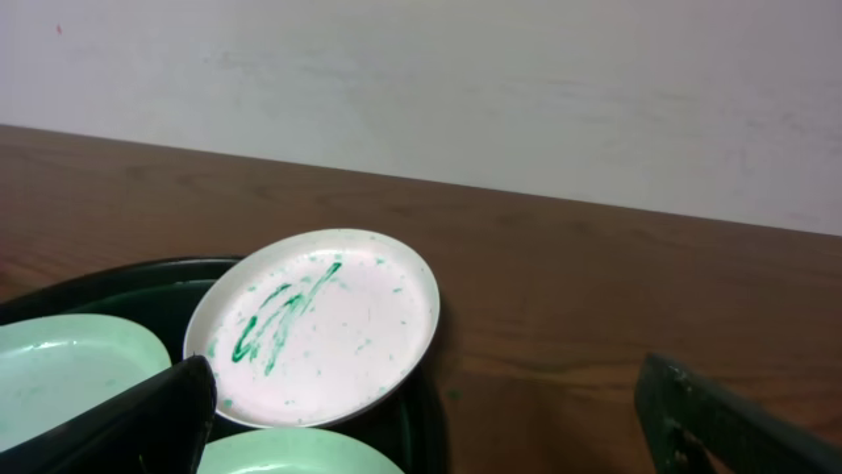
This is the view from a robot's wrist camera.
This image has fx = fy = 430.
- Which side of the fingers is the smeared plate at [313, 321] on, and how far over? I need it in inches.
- Left by 3 inches.
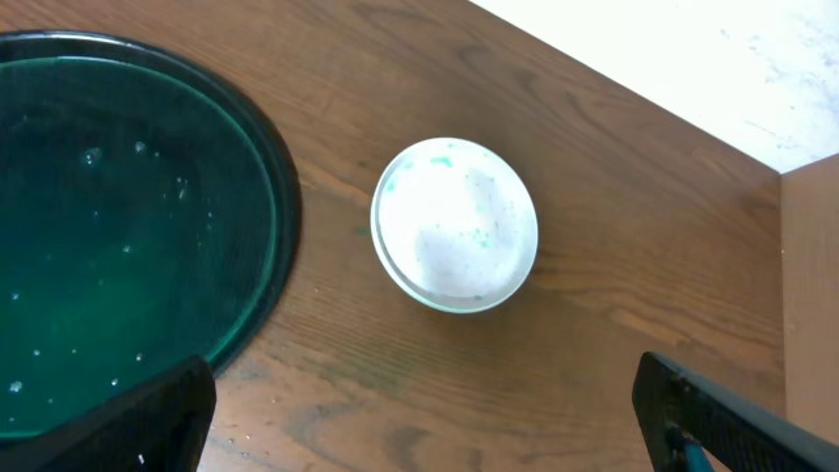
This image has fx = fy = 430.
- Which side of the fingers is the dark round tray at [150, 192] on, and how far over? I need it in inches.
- Left by 10 inches.
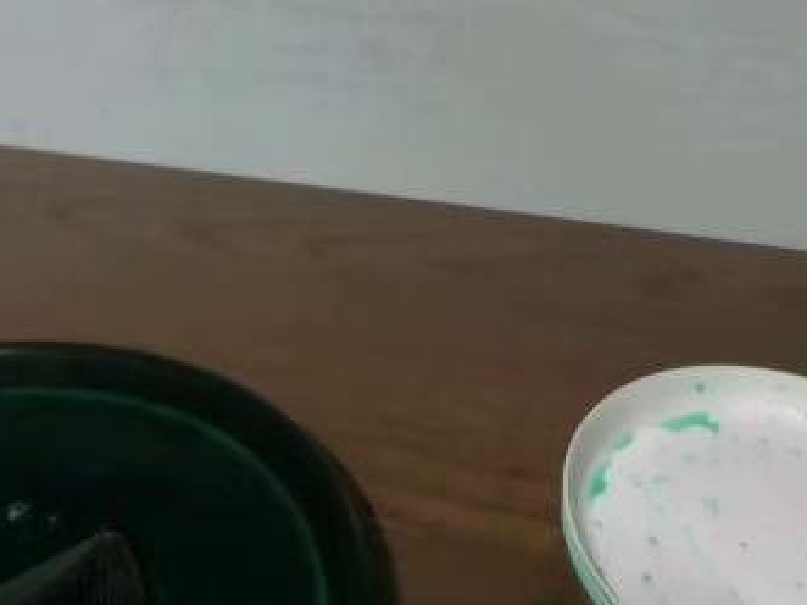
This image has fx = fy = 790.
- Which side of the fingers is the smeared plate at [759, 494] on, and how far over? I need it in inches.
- Right by 4 inches.
